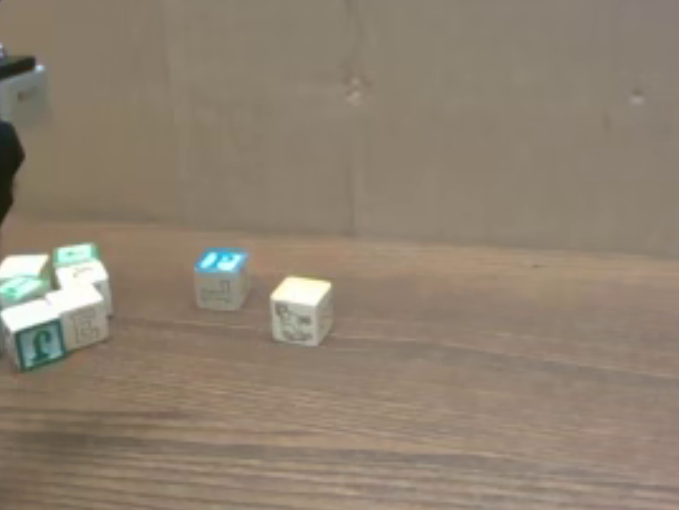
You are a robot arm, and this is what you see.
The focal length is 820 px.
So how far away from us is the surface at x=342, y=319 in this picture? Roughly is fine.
21 inches from the camera.
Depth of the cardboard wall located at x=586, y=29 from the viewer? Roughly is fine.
Somewhere near 22 inches.
